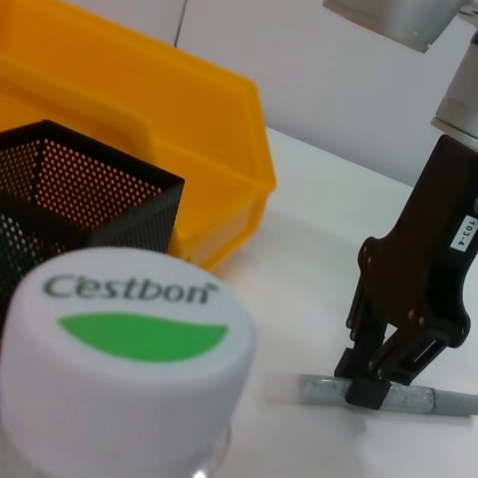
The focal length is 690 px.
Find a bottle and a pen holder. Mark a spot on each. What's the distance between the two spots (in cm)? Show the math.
Bottle: pixel (129, 346), depth ≈ 8.4 cm
Pen holder: pixel (64, 192), depth ≈ 32.0 cm
Gap across the image ≈ 10.1 cm
Depth gap = 32.0 - 8.4 = 23.6 cm
Total distance = sqrt(gap across the image^2 + depth gap^2) = sqrt(10.1^2 + 23.6^2) = 25.7 cm
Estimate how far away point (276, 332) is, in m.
0.422
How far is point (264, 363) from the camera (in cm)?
39.1
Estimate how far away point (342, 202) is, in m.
0.645
